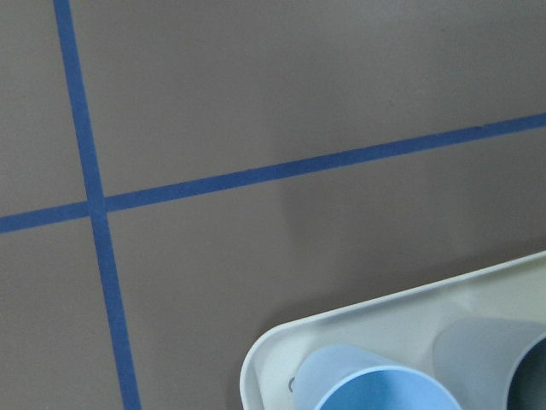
Q: Tell me how far it is between pixel (258, 154) and pixel (77, 61). [millimeters]
A: 132 mm
Q: Between pixel (142, 297) and pixel (533, 168), which is nearer the lens?
A: pixel (142, 297)
Q: Estimate the camera's range to pixel (258, 154). [millimeters]
A: 264 mm
Q: For the log: distance between pixel (379, 350) and pixel (75, 177)? [millimeters]
A: 223 mm
Q: Report the depth value at pixel (379, 350). [millimeters]
A: 257 mm
